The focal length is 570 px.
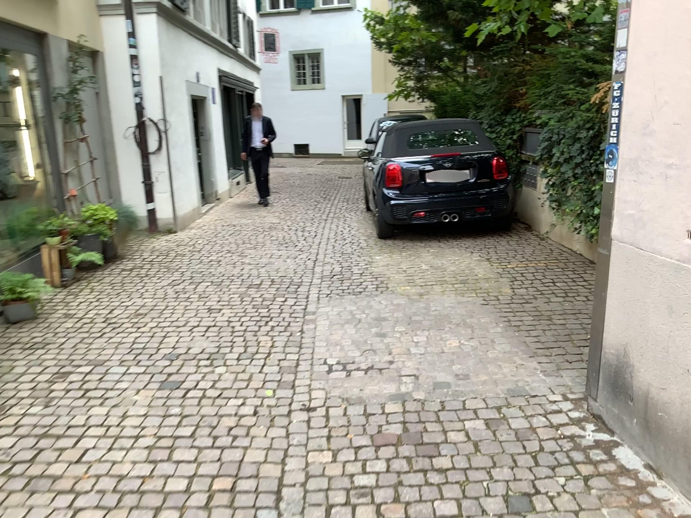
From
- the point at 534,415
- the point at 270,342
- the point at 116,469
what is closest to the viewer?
the point at 116,469

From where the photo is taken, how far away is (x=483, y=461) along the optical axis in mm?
2463

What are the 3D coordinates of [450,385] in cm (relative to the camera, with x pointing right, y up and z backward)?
(61, -70, -315)

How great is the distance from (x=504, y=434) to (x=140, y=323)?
9.16 feet

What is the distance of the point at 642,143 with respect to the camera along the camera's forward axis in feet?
7.52

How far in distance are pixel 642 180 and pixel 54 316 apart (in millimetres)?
4118

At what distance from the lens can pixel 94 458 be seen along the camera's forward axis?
256 centimetres

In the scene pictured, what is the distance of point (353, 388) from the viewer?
125 inches

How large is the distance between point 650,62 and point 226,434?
244 centimetres

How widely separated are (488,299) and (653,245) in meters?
2.36

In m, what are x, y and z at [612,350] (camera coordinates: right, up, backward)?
(1.23, -0.41, -2.58)

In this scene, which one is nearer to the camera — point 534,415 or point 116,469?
point 116,469

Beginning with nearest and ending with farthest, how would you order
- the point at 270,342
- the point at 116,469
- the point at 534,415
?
the point at 116,469, the point at 534,415, the point at 270,342

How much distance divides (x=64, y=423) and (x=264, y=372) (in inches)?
43.2

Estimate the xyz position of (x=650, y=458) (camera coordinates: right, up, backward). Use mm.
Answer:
(1268, -814, -2338)

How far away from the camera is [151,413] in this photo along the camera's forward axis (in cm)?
298

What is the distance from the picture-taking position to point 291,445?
8.73 ft

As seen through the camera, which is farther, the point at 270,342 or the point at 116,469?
the point at 270,342

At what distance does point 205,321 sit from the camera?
14.2 feet

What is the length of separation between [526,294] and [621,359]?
84.6 inches

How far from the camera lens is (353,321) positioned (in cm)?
423

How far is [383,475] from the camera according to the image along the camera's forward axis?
7.91ft
